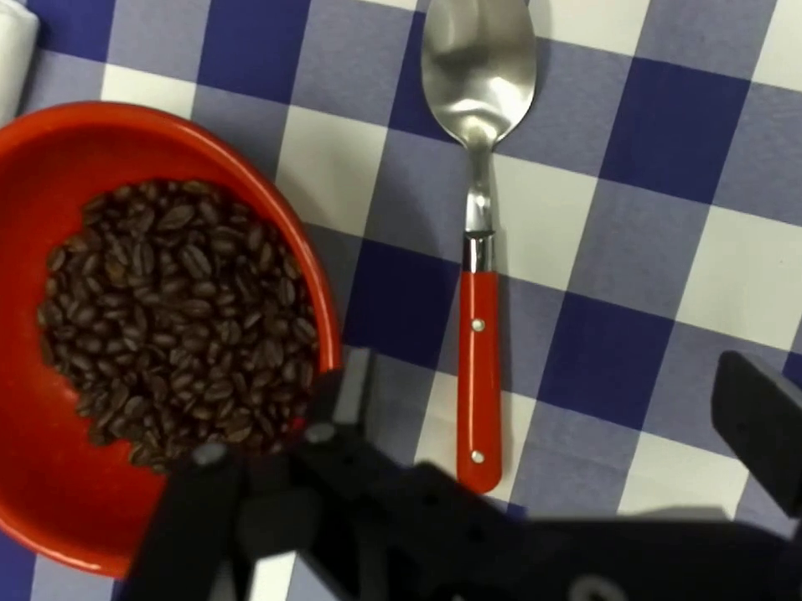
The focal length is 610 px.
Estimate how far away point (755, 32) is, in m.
0.207
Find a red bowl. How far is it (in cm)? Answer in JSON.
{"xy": [56, 489], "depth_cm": 23.4}
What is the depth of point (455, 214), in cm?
23.2
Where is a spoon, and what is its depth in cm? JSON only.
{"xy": [478, 55], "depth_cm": 21.5}
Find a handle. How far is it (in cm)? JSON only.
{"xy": [478, 371], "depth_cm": 22.7}
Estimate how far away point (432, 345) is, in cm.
24.1
